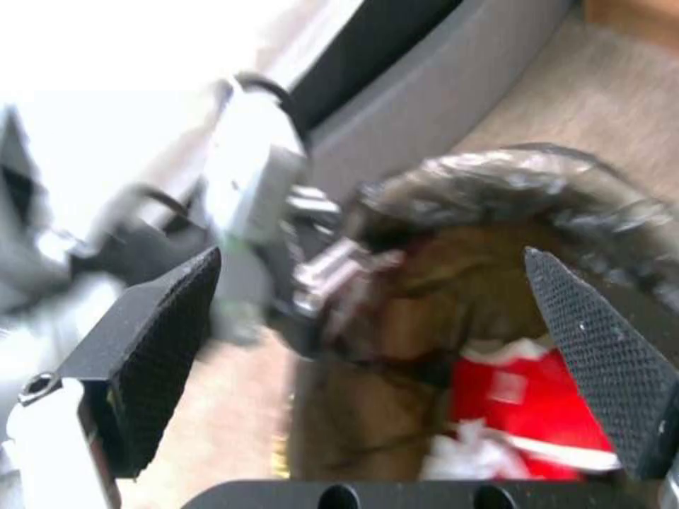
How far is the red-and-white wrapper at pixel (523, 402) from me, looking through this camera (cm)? 42.9
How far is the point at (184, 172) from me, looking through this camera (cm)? 56.9
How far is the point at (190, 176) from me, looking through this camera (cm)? 57.7
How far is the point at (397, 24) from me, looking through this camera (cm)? 57.9
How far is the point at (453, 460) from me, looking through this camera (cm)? 43.9
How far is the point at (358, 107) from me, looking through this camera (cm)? 61.1
